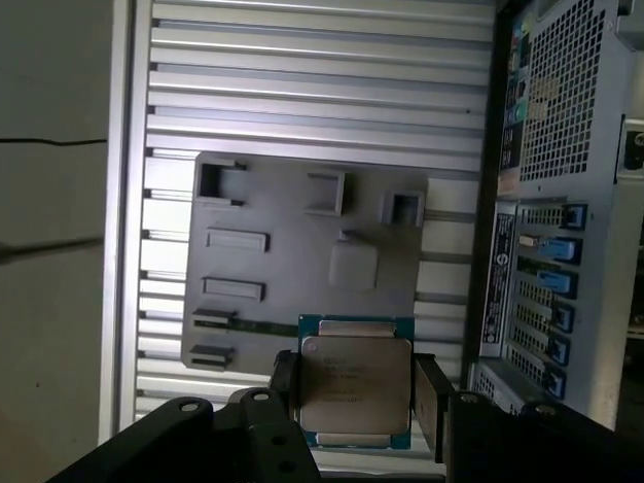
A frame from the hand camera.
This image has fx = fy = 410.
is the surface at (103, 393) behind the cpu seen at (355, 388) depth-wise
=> Yes.
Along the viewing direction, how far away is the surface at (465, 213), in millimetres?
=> 380 mm.
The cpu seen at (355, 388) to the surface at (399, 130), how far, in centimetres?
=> 27.9 cm.
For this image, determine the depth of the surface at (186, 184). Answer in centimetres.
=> 38.8 cm.
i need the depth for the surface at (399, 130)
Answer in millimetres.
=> 377 mm.
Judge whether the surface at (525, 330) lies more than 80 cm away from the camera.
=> No.
